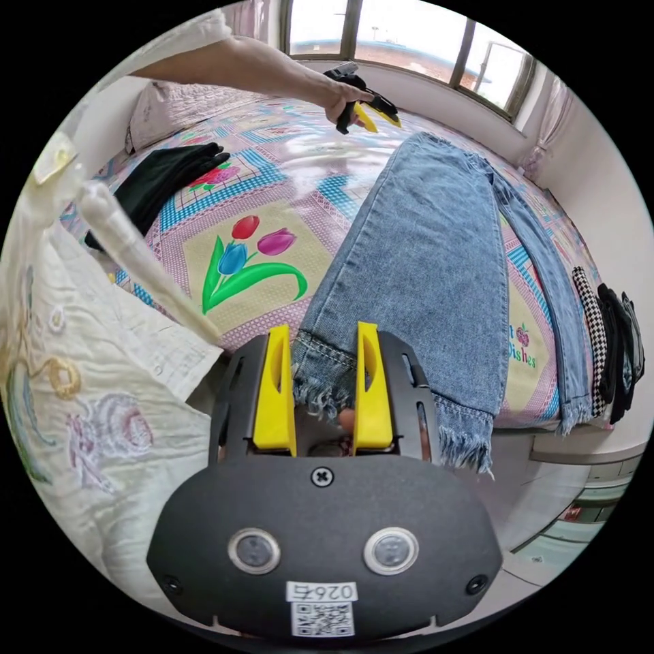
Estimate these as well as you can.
Could you estimate how far the spot at (x=298, y=495) is from the camera? Reply in plain English. -> Estimated at 0.041 meters.
Depth of the spot at (x=402, y=493) from the viewer? Reply in plain English. -> 0.040 meters or so.
How far apart, point to point, are the spot at (x=298, y=495) and the spot at (x=402, y=493)? Reply in plain English. -> 0.028 meters
